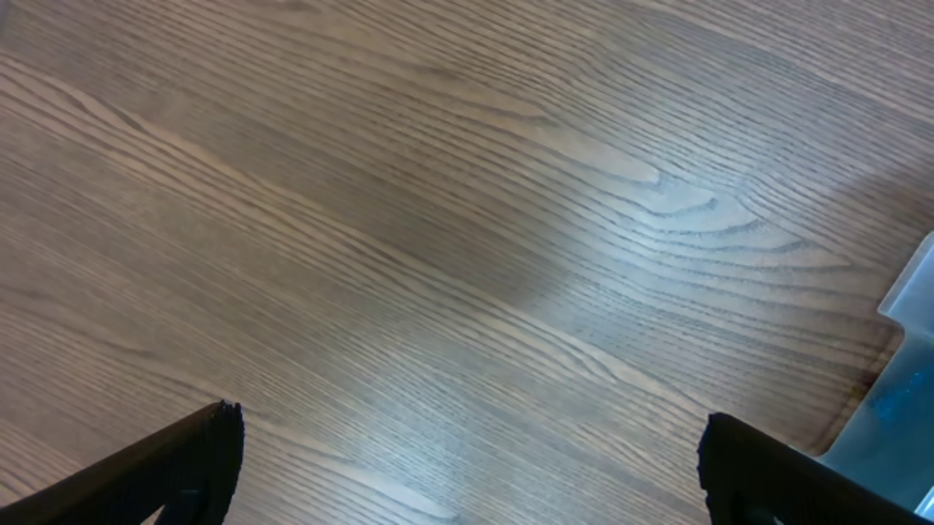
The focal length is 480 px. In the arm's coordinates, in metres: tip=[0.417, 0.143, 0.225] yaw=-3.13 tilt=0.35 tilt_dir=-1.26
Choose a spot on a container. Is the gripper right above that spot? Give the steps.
Container: pixel (911, 363)
Going straight down, the gripper lands at: (506, 273)
Error right in the image ~ 0.256 m
Error up in the image ~ -0.051 m
Image right, in the arm's axes = (cos(yaw), sin(yaw)) = (cos(-3.13), sin(-3.13)) = (-1.000, -0.012)
Image up, in the arm's axes = (-sin(yaw), cos(yaw)) = (0.012, -1.000)
Move = error right * image right + error up * image up = 0.256 * (-1.000, -0.012) + (-0.051) * (0.012, -1.000) = (-0.257, 0.048) m
Target = tip + move = (0.417, 0.143) + (-0.257, 0.048) = (0.160, 0.191) m
Distance to move = sqrt((-0.257)**2 + 0.048**2) = 0.261 m
Lined up (within 0.02 m)? 0.261 >= 0.02, so no
